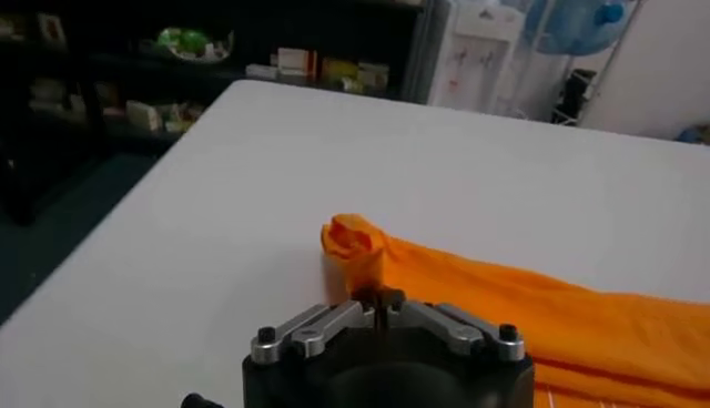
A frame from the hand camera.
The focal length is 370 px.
distance from camera to the T-shirt @ (533, 316) (centimeters) ... 28
the spot at (375, 159) depth from viewpoint (centimeters) ... 44
nearer of the spot at (378, 133) and the spot at (191, 269) ... spot at (191, 269)
which farther the spot at (17, 319) vs the spot at (173, 247) ... spot at (173, 247)
the spot at (670, 91) camera depth (centimeters) ... 190
the spot at (214, 366) depth from viewpoint (centimeters) ... 21
